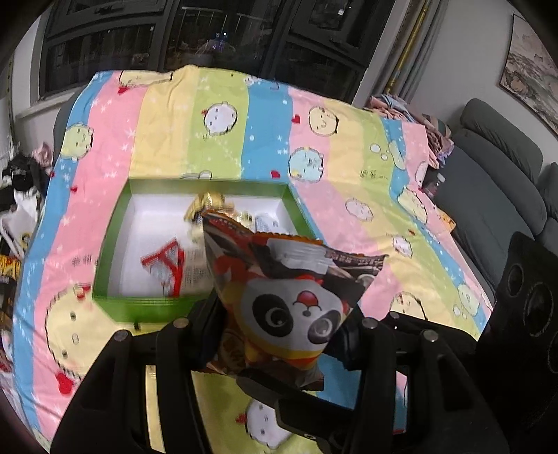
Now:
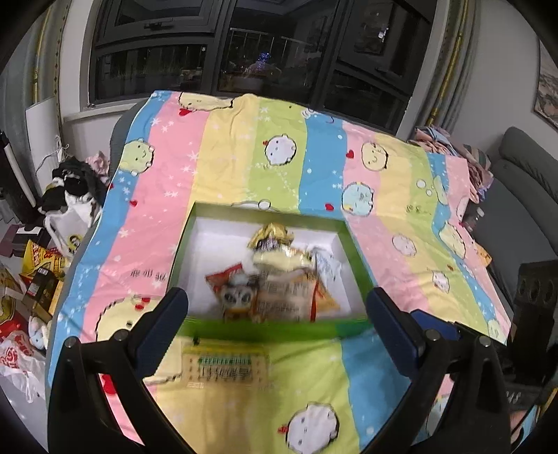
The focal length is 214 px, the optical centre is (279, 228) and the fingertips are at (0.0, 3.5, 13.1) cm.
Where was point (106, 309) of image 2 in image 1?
[51, 303]
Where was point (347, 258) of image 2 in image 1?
[293, 225]
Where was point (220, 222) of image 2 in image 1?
[157, 198]
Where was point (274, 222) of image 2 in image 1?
[210, 191]
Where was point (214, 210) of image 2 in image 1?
[150, 185]
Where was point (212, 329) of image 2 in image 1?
[152, 312]
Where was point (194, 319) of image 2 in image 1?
[131, 303]
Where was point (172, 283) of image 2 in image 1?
[102, 265]
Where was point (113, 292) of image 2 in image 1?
[56, 285]
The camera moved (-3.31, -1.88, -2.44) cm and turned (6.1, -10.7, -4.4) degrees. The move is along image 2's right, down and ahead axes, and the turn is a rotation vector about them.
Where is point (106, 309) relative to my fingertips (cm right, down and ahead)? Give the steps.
In image 1: (51, 303)
Lens distortion: too large to triangulate
Estimated depth ≈ 20.9 cm
Right of the camera ≈ -24.3 cm
Down from the camera ≈ 11.3 cm
Offset = (right, down, depth) - fingertips = (-24.3, 11.3, 20.9) - (0.0, 3.5, 13.1) = (-24.3, 7.8, 7.8) cm
Would closing now pinch that exact spot? no
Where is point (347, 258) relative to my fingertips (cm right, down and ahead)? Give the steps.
In image 1: (293, 225)
Lens distortion: too large to triangulate
Estimated depth ≈ 35.7 cm
Right of the camera ≈ 11.8 cm
Down from the camera ≈ 5.3 cm
Offset = (right, down, depth) - fingertips = (11.8, 5.3, 35.7) - (0.0, 3.5, 13.1) = (11.8, 1.8, 22.6) cm
Would closing now pinch that exact spot? no
